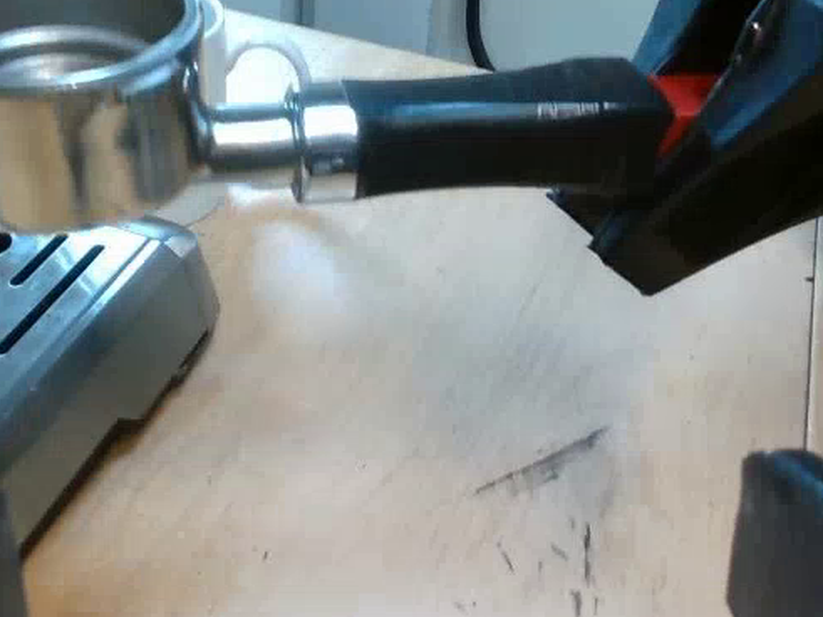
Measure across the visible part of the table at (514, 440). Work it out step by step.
Physical size: about 26.9 cm
Edges: (126, 440), (802, 440)
Apparent size = 802 - 126 = 676 px
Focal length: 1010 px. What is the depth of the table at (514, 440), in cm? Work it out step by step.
Depth = focal length * physical size / apparent size = 1010 * 26.9 / 676 = 40.2 cm
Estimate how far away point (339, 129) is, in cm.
21.9
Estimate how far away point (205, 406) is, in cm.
40.6
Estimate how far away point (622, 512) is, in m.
0.38
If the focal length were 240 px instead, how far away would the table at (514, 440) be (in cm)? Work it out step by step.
Depth = focal length * physical size / apparent size = 240 * 26.9 / 676 = 9.6 cm
